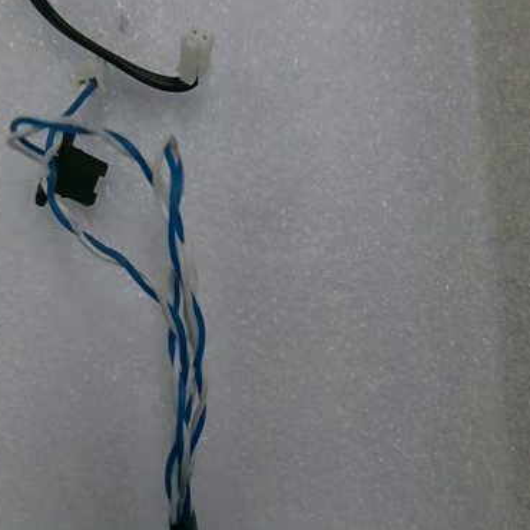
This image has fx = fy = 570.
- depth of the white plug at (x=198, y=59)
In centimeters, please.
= 10.7
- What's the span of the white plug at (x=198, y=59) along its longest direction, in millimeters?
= 10
